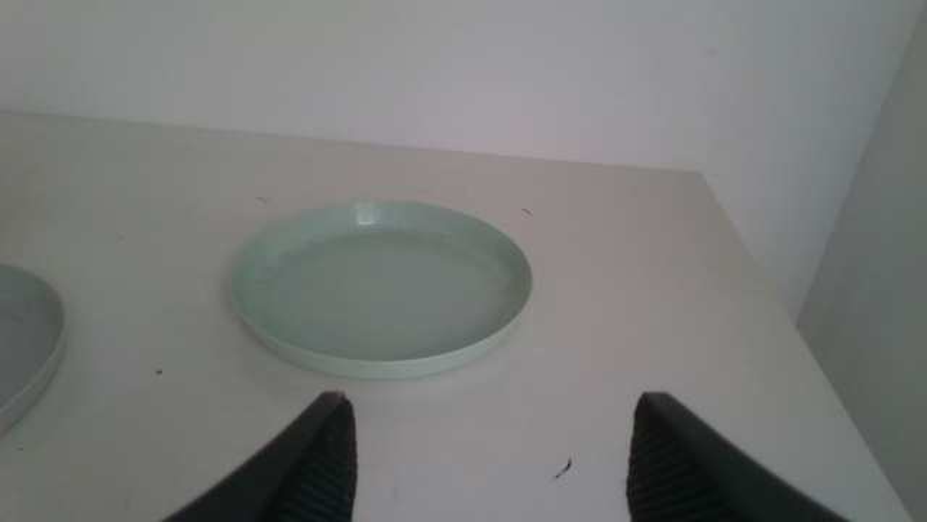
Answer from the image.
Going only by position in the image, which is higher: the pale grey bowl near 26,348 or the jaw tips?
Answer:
In the image, the pale grey bowl near 26,348 appears higher than the jaw tips.
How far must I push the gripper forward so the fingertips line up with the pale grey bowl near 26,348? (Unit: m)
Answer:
Roughly 0.21 m ahead of the tips.
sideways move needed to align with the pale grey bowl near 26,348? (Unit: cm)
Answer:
24 cm left, more or less.
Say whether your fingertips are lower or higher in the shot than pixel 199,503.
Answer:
In the shot, the fingertips appear higher than pixel 199,503.
